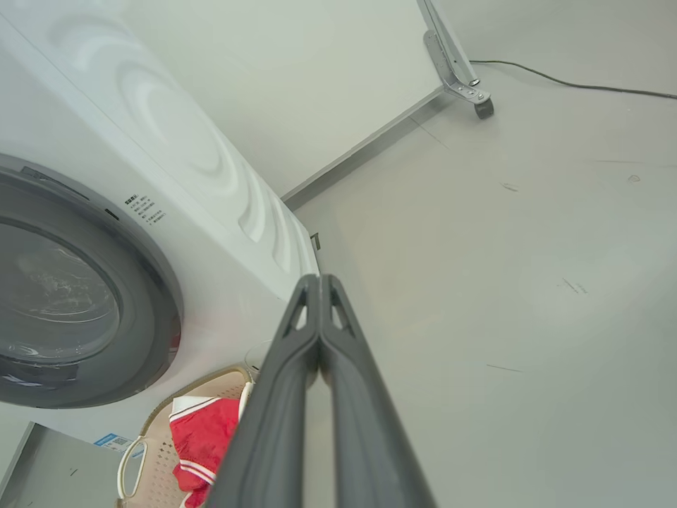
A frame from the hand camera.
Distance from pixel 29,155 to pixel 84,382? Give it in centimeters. 37.5 cm
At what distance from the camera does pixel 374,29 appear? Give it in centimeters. 89.9 cm
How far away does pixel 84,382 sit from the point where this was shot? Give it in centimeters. 53.0 cm
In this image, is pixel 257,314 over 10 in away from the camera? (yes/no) Yes
